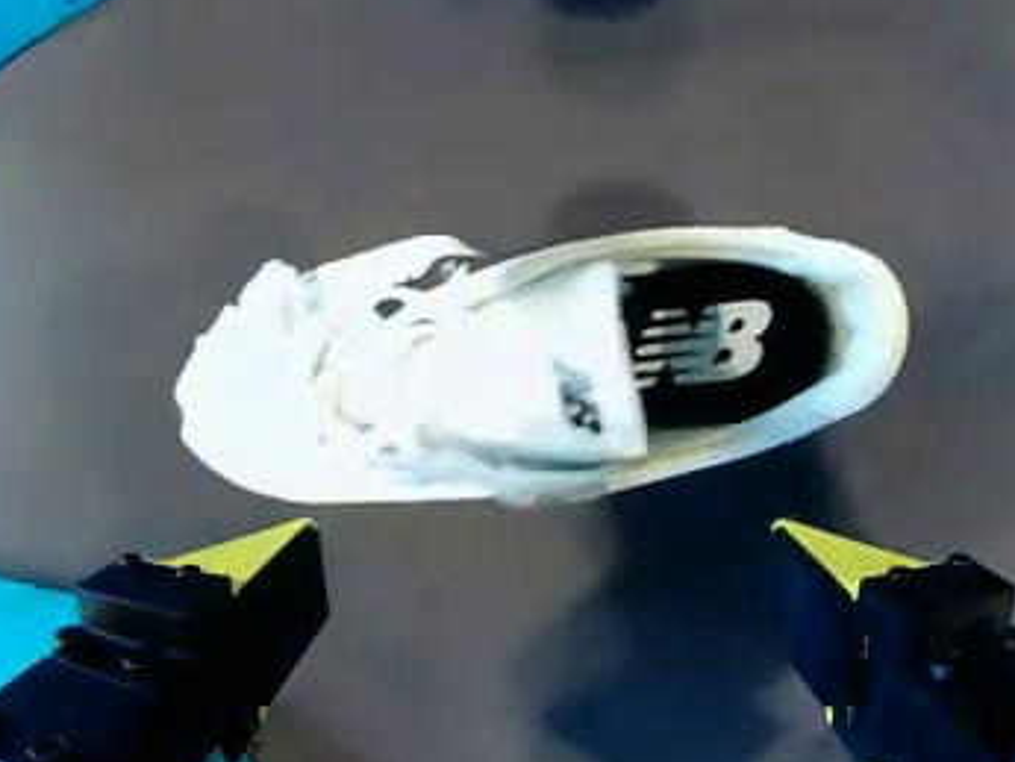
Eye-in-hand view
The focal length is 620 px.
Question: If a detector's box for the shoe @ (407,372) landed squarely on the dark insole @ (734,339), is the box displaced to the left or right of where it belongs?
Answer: Right

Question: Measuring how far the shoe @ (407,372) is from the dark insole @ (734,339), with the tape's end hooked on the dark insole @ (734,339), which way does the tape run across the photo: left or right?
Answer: Left

